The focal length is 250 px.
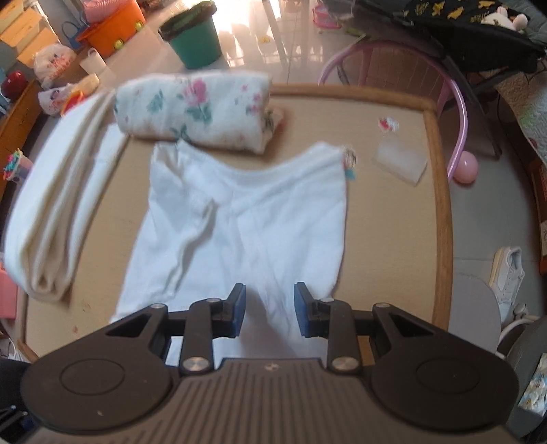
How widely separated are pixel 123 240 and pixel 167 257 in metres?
0.064

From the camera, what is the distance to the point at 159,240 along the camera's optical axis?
0.203m

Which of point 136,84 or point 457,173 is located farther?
point 457,173

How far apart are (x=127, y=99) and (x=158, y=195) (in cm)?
11.9

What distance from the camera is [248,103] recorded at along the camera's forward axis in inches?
7.08

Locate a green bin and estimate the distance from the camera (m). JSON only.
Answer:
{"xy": [194, 37], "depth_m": 0.805}

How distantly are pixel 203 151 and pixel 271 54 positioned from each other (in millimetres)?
1004

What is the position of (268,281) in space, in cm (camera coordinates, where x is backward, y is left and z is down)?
(-17.6, 0.1, 3.7)

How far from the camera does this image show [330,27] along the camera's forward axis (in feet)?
3.099

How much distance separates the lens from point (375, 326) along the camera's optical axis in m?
0.080

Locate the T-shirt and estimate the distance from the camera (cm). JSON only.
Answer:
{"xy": [259, 212], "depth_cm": 19.2}

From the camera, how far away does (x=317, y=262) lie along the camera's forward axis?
0.592 feet

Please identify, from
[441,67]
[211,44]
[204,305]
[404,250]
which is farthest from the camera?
[211,44]

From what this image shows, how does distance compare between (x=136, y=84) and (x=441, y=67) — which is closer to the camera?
(x=136, y=84)

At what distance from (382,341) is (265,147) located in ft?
0.635

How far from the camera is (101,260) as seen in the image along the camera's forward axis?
0.219 meters

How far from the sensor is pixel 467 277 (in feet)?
1.316

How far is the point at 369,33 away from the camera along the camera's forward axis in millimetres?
369

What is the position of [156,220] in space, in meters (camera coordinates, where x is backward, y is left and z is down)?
(-0.207, 0.099, -0.007)
